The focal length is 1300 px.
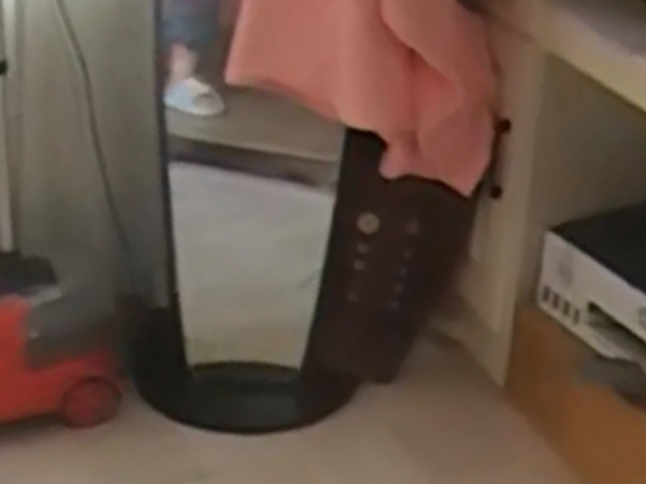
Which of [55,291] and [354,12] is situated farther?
[55,291]

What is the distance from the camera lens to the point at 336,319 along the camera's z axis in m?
1.994

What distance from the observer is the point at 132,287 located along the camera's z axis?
1911 millimetres

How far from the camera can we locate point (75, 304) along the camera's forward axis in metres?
1.897

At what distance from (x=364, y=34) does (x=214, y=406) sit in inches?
23.86

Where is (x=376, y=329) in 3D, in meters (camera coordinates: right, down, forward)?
(0.082, 0.132, 1.990)

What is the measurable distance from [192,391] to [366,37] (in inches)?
23.72

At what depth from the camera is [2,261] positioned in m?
1.854

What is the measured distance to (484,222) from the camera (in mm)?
1918

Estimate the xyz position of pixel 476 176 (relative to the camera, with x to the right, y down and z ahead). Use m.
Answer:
(0.220, -0.094, 1.853)

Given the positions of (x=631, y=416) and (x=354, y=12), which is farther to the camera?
(x=631, y=416)

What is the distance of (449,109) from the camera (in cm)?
175.1

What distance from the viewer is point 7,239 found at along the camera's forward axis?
1838mm

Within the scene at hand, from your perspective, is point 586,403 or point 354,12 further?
point 586,403

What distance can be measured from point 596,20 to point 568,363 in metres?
0.532

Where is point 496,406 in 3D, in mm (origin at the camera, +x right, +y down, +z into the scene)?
(262, 246, 1966)

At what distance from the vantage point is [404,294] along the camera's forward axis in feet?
6.415

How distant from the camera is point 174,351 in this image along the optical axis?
191.1 cm

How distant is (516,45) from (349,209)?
33.8 centimetres

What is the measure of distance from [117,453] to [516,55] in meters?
0.789

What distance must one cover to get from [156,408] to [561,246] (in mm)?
626
